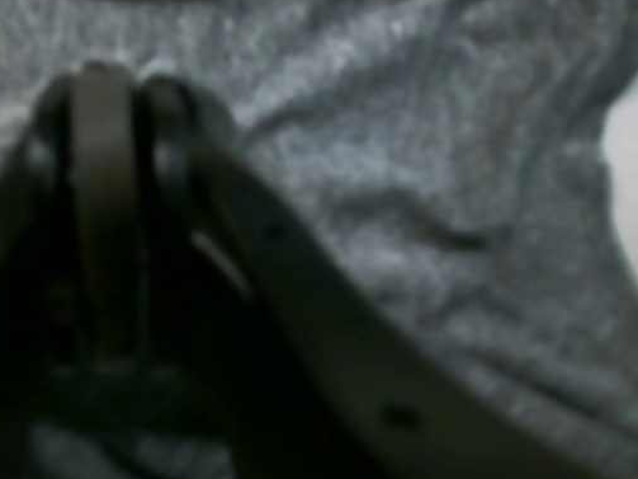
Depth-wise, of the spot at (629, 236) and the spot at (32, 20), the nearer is the spot at (32, 20).
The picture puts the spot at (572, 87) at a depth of 27.3 cm.
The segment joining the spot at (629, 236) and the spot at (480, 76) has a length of 7.3 cm.
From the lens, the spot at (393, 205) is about 24.6 cm away.
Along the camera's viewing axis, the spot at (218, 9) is 23.8 cm out.
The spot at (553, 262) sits 26.1 cm from the camera.
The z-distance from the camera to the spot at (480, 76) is 26.4 cm.
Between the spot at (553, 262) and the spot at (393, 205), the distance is 5.7 cm.
